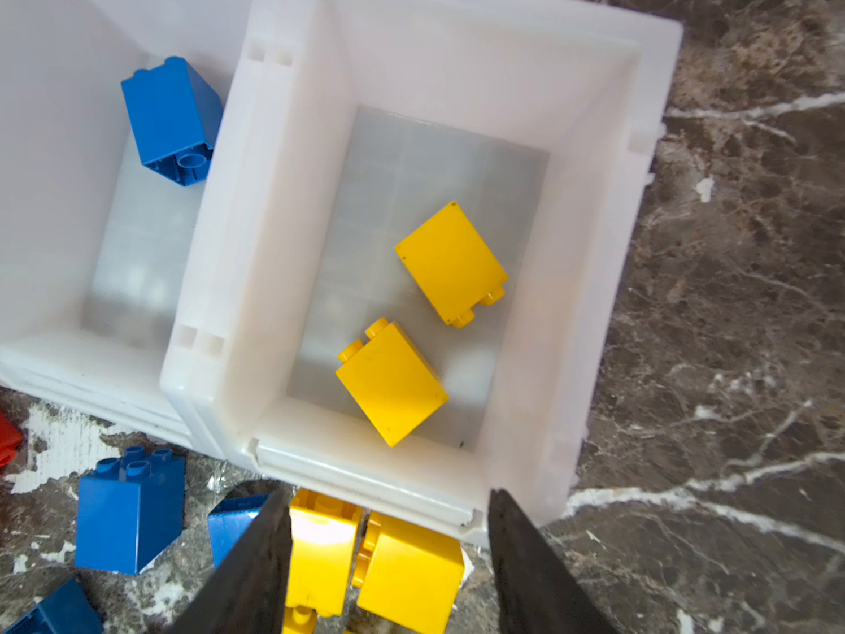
**Suppose the yellow lego at pixel (x=388, y=376) is moved to where the blue lego at pixel (x=173, y=105) now sits. Which way does it go in the image, left or right?**
Left

**If the image is rotated 180 degrees, which side of the yellow lego at pixel (x=388, y=376) does the blue lego at pixel (x=173, y=105) end up on: left or right?**
Right

**Ranking the objects by how close they appear to the image's bottom edge, closest first, does the blue lego at pixel (x=173, y=105) rank above the yellow brick at pixel (x=407, y=576)?**
No

**Which of the yellow brick at pixel (x=407, y=576) or the yellow lego at pixel (x=388, y=376) sits with a smaller gap to the image's lower border?**
The yellow brick

